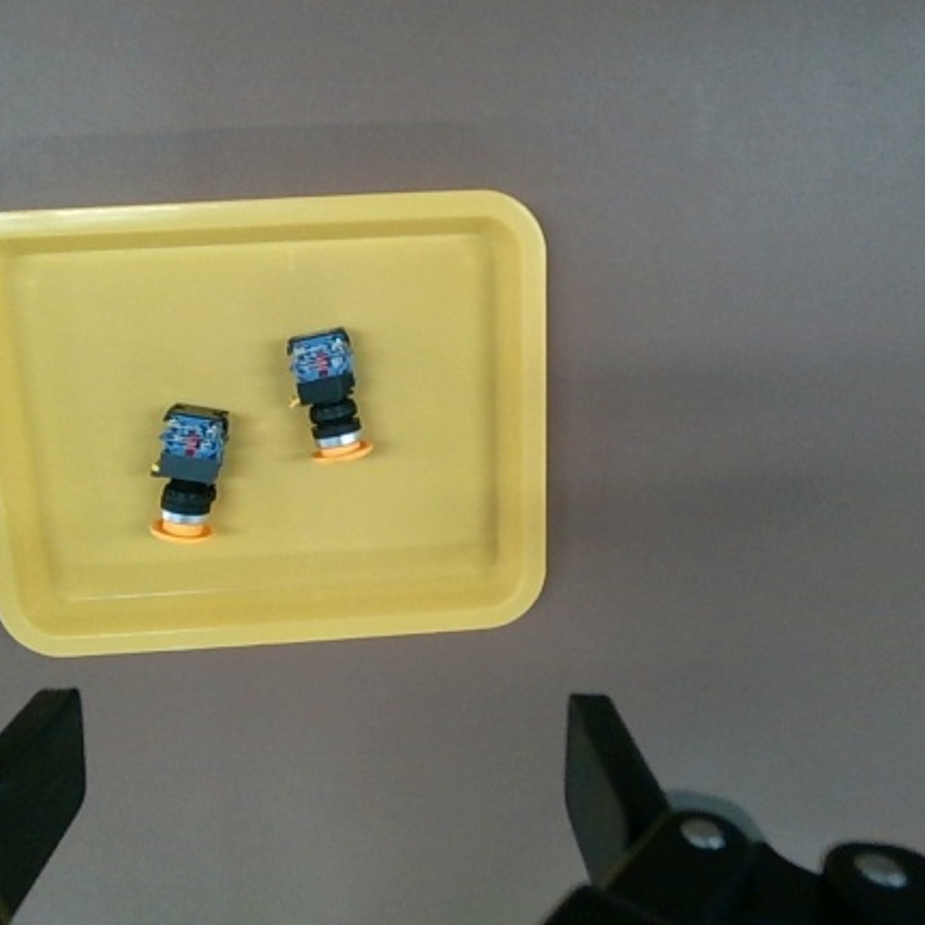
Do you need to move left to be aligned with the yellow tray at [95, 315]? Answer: yes
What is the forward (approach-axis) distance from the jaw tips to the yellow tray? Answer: 0.336 m
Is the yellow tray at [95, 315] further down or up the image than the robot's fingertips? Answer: up
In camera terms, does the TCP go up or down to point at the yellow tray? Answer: up
